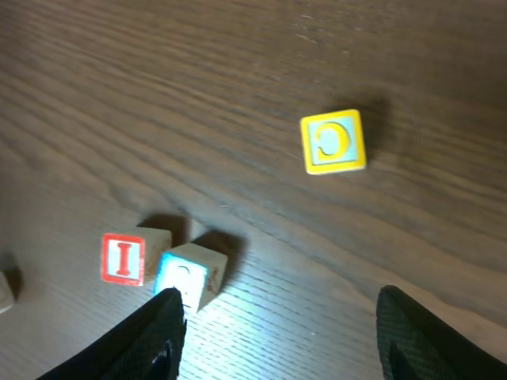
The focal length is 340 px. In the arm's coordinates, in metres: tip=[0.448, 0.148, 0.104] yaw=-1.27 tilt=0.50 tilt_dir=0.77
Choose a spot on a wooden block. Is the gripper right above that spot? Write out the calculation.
Wooden block: at (192, 264)
Spot straight below the gripper: (322, 250)
Gap right in the picture: about -0.069 m
Gap up in the picture: about -0.007 m
Picture right, in the arm's axes = (cos(yaw), sin(yaw)) = (cos(-1.27), sin(-1.27)) = (0.296, -0.955)
Picture up, in the arm's axes = (-sin(yaw), cos(yaw)) = (0.955, 0.296)
Move = gap right * picture right + gap up * picture up = -0.069 * (0.296, -0.955) + (-0.007) * (0.955, 0.296) = (-0.027, 0.064) m
Goal = tip + move = (0.448, 0.148) + (-0.027, 0.064) = (0.421, 0.212) m
Length of the move = sqrt((-0.027)^2 + 0.064^2) = 0.069 m
Lined up (within 0.02 m)? 0.069 >= 0.02, so no
